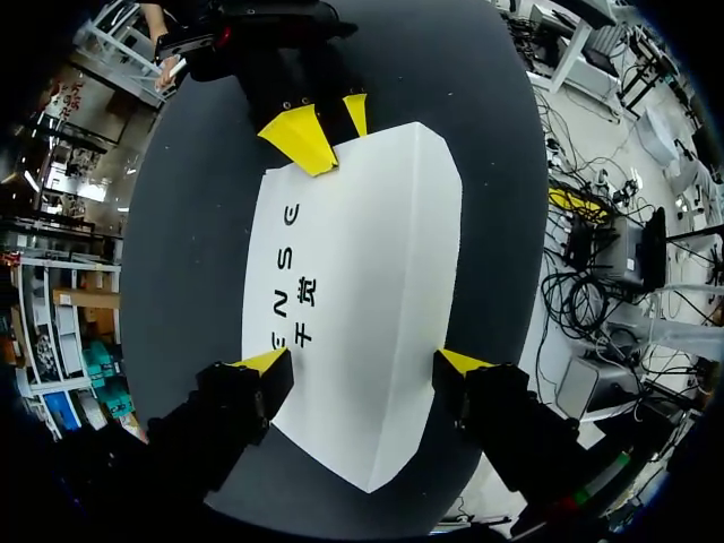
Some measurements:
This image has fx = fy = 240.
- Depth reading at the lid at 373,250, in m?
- Estimated at 0.098m.
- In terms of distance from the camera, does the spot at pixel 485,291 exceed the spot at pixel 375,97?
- No.
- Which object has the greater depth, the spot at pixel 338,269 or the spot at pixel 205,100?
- The farther one is the spot at pixel 205,100.
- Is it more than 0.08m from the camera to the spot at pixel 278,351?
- Yes.
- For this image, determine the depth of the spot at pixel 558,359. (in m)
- The depth is 0.659m.
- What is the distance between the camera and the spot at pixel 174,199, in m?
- Maybe 0.257m.
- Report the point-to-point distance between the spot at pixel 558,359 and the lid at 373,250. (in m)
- Looks like 1.022m.
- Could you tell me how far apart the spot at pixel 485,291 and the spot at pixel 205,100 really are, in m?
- Somewhere around 0.488m.
